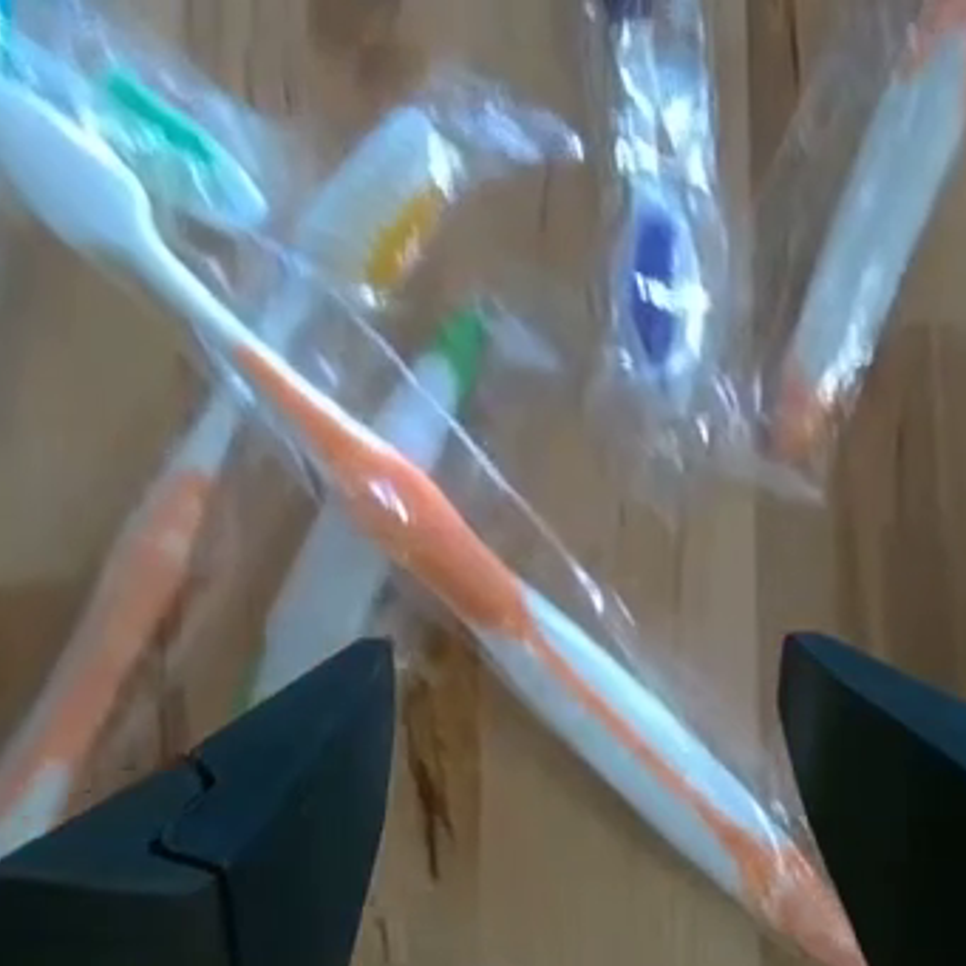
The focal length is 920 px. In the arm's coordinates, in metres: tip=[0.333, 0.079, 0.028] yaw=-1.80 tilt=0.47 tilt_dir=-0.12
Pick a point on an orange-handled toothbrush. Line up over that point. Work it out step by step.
Orange-handled toothbrush: at (443, 553)
Where the gripper would land: (600, 653)
Offset right in the picture: about -0.023 m
Offset up in the picture: about 0.014 m
Picture right, in the arm's axes = (cos(yaw), sin(yaw)) = (cos(-1.80), sin(-1.80)) = (-0.227, -0.974)
Picture up, in the arm's axes = (-sin(yaw), cos(yaw)) = (0.974, -0.227)
Move = offset right * picture right + offset up * picture up = -0.023 * (-0.227, -0.974) + 0.014 * (0.974, -0.227) = (0.019, 0.019) m
Target = tip + move = (0.333, 0.079) + (0.019, 0.019) = (0.352, 0.098) m
Length of the move = sqrt(0.019^2 + 0.019^2) = 0.027 m
Lined up to begin with (within 0.02 m)? 0.027 >= 0.02, so no
